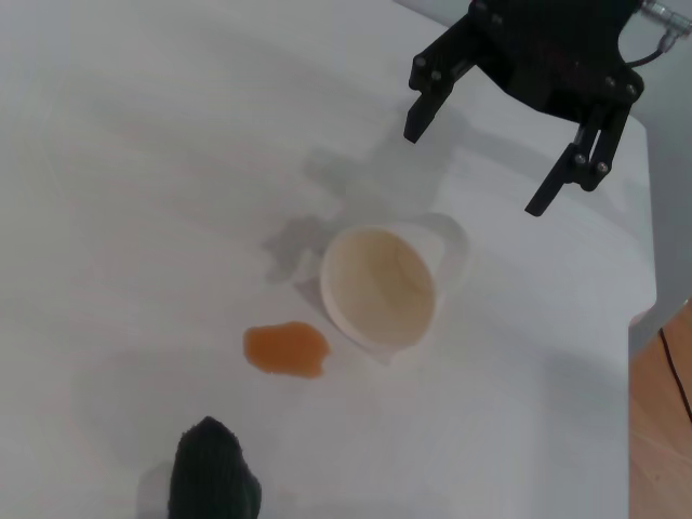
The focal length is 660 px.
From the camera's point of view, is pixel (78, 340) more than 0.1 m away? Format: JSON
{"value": true}
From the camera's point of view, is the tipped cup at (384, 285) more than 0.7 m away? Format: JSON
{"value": false}
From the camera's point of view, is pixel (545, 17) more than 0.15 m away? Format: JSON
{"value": true}
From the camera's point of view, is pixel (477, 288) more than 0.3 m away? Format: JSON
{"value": true}
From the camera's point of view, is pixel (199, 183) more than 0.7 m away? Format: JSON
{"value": false}
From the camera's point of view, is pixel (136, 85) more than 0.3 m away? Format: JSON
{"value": true}
